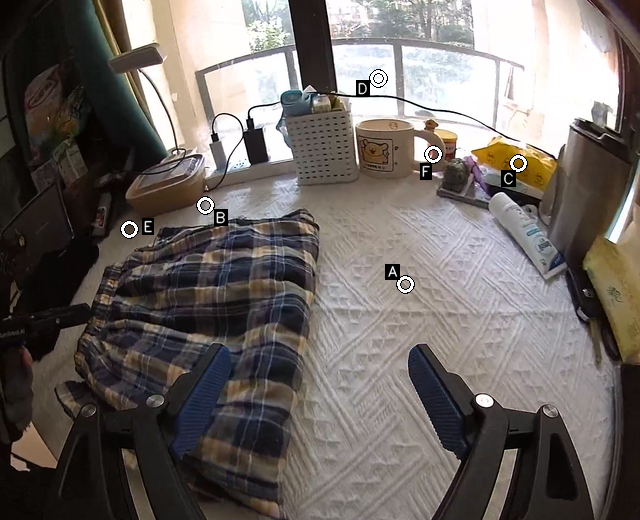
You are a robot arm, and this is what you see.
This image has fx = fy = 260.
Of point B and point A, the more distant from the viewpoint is point B.
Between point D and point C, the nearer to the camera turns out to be point C.
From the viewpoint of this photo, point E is 405 millimetres away.
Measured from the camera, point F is 353 millimetres away.
